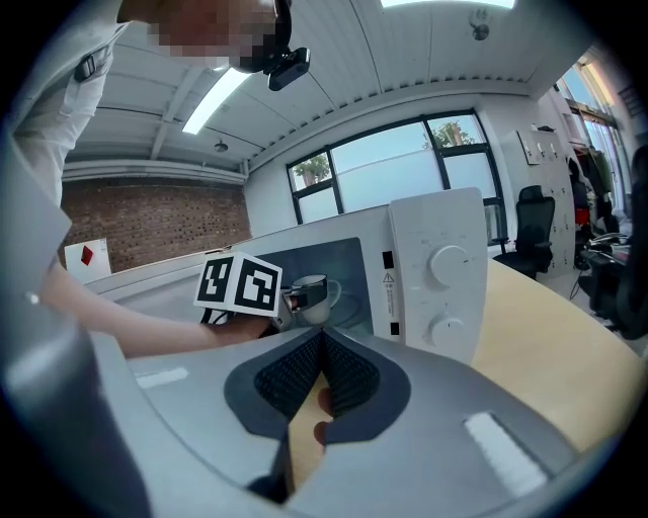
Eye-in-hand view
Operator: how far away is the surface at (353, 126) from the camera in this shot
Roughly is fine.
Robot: Depth: 2.1 m.
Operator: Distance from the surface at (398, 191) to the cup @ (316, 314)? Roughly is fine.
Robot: The distance is about 2.4 m.
